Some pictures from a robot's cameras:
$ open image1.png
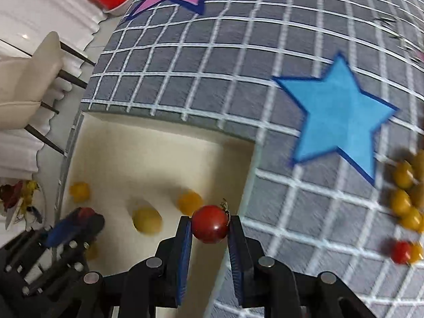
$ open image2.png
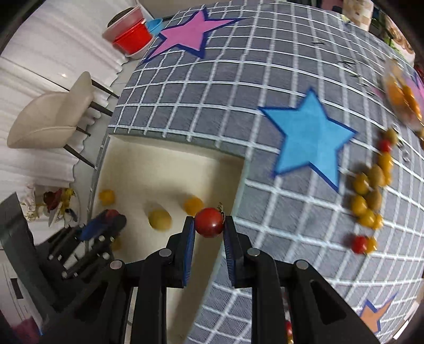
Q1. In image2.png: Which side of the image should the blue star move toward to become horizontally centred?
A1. Left.

